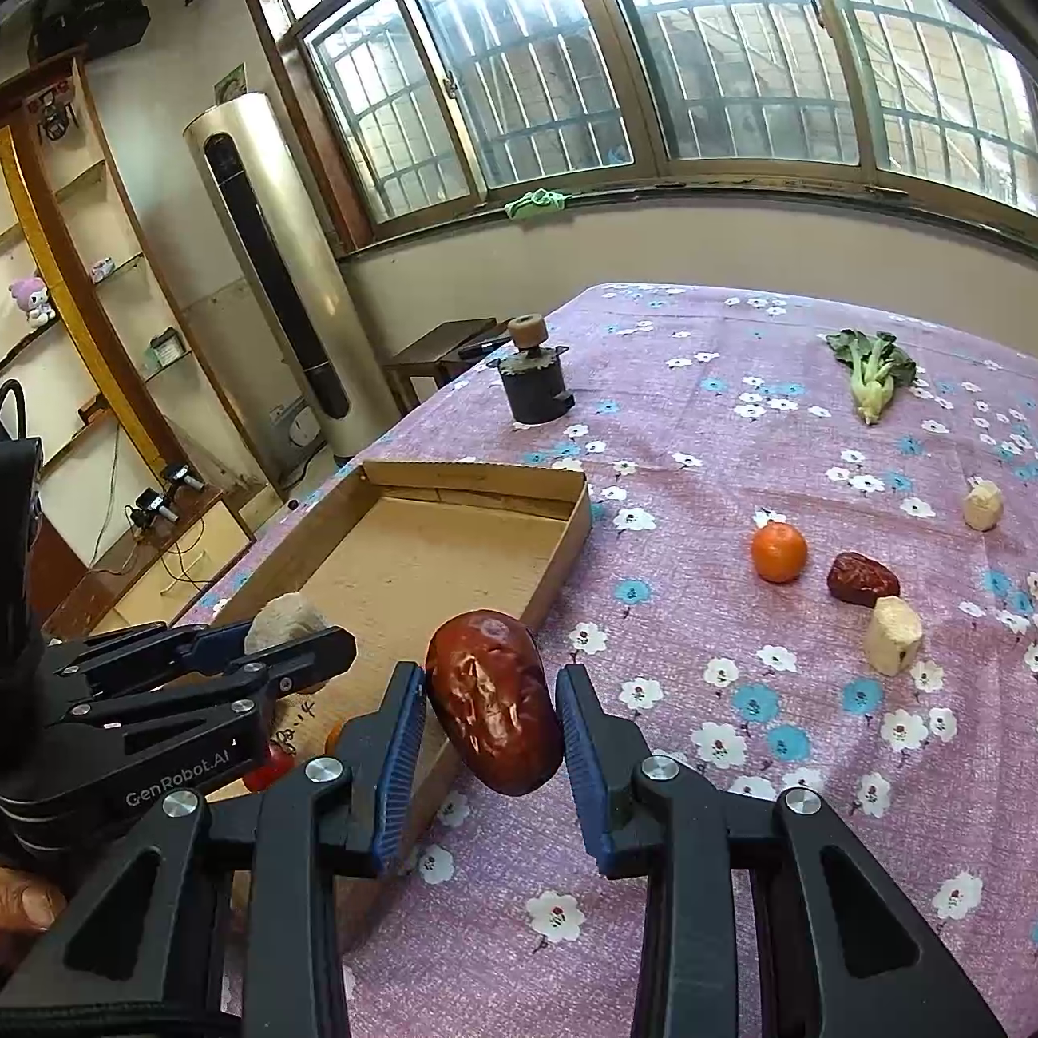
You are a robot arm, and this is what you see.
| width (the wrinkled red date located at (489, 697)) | 3 cm |
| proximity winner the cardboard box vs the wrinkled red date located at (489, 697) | the wrinkled red date |
